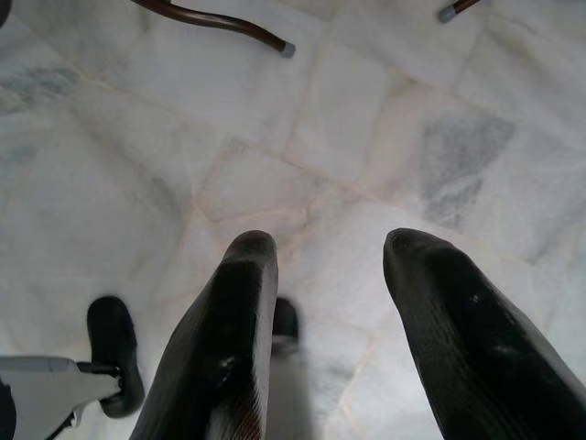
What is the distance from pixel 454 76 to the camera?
2.406ft

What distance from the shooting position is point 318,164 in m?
0.69

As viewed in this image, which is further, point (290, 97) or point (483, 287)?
point (290, 97)

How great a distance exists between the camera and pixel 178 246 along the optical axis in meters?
0.66

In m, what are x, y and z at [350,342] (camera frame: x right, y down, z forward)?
(0.101, 0.217, 0.643)

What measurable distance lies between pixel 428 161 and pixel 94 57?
2.207 ft

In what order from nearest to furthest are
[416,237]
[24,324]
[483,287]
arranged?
[483,287]
[416,237]
[24,324]

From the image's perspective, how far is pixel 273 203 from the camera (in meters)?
0.68

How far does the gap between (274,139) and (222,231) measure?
0.20 meters

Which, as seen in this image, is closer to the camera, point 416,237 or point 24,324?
point 416,237

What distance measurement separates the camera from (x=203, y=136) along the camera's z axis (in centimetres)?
68.7

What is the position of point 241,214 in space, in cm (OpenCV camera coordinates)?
(-9.3, -0.7, 67.0)

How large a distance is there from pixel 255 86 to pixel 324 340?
1.598 ft

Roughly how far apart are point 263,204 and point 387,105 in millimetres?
310

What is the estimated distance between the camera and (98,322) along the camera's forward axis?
607 mm

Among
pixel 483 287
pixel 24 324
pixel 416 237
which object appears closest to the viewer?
pixel 483 287

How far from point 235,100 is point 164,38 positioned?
18.9cm

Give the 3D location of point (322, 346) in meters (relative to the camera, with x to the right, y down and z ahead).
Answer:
(0.053, 0.224, 0.640)

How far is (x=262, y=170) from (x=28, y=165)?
42.4 centimetres

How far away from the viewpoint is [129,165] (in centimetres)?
67.3

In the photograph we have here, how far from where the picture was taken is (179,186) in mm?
672

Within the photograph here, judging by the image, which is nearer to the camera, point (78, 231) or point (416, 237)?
point (416, 237)

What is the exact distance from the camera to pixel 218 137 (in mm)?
688
